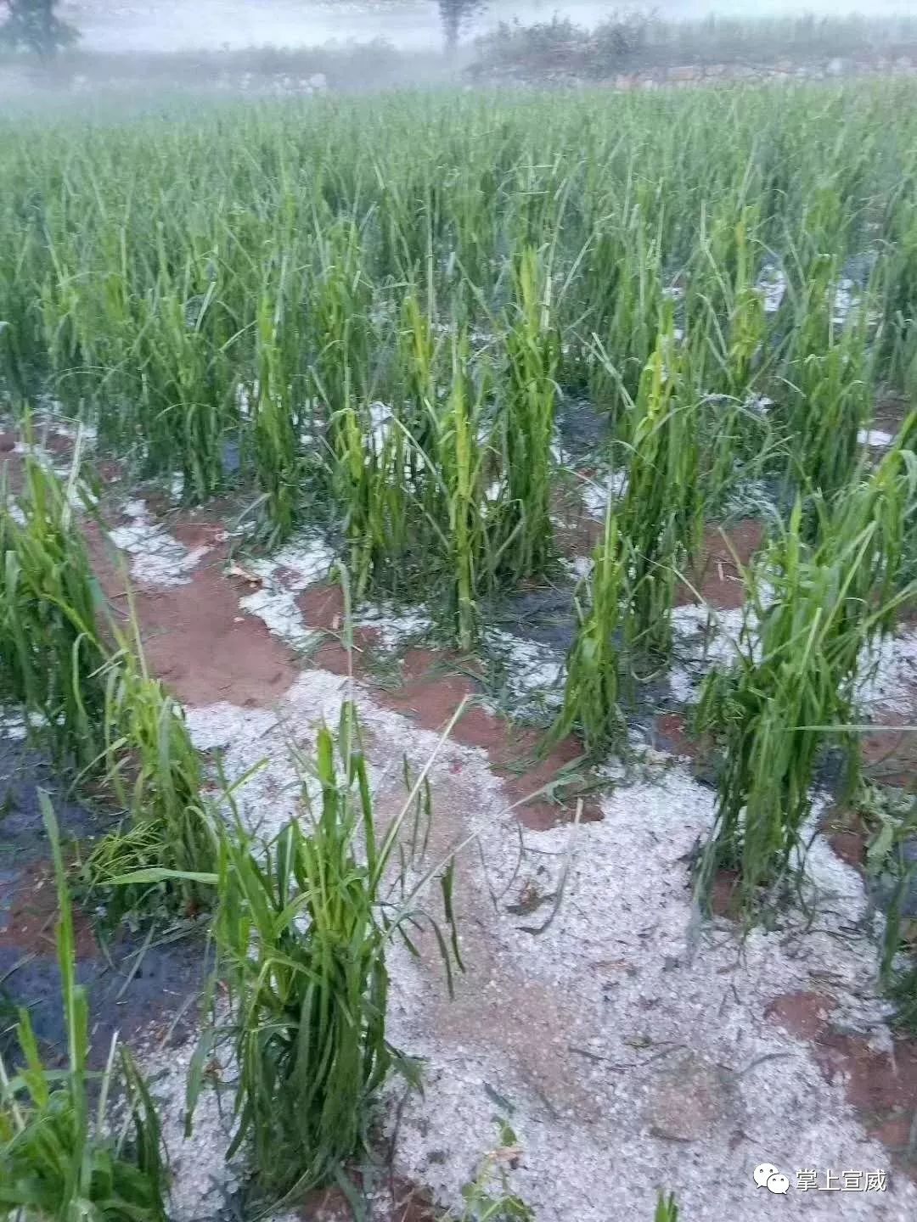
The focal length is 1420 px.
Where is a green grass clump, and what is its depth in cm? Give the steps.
Location: (313, 968)
Endpoints: (284, 1196), (346, 708)
Span in pixels = sqrt((346 - 284)^2 + (1196 - 708)^2) = 492 px
True span ≈ 60.0 cm
Depth = focal length * true span / span in pixels = 1420 * 60.0 / 492 = 173.2 cm
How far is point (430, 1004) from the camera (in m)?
2.039
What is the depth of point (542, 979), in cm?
207.3
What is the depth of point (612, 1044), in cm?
197.4
